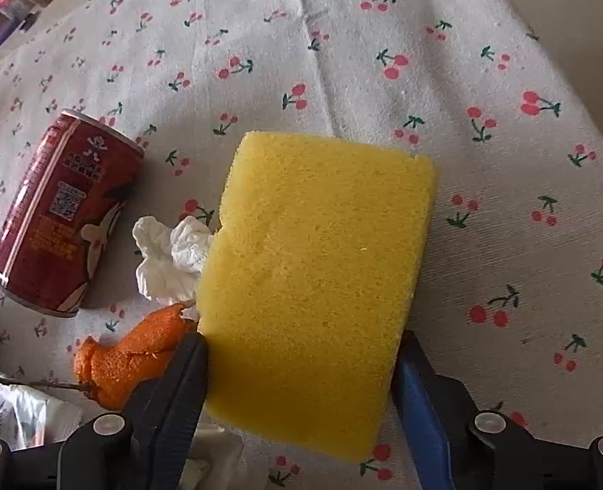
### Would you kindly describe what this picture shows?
A gripper's two dark jaws are on either side of a yellow sponge, with a dark red can, a crumpled white tissue and a piece of orange peel nearby on a patterned cloth.

### Compare the depth of pixel (474, 35) and pixel (321, 310); which is closer to the camera?
Pixel (321, 310).

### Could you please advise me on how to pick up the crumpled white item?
Pinch it lightly, as it looks like soft tissue that could tear.

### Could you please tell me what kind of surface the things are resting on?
A white tablecloth with a cherry print

